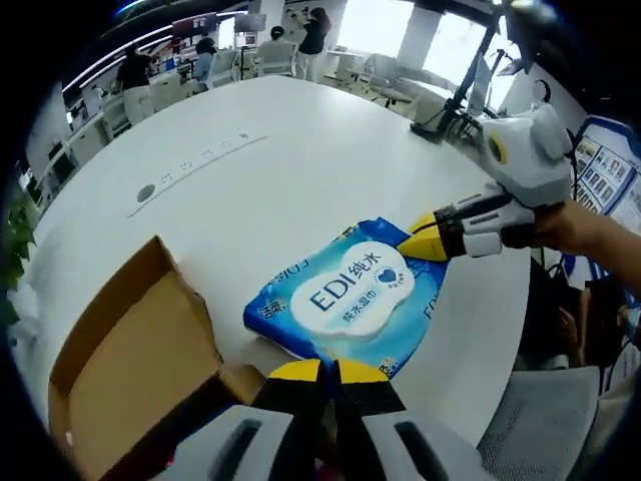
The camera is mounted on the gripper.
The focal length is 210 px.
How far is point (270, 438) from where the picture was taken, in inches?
It's 1.7 inches away.
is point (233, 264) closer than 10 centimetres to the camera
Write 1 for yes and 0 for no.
0
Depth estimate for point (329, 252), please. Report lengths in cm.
I'd estimate 18.5 centimetres.
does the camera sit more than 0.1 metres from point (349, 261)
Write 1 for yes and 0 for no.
1
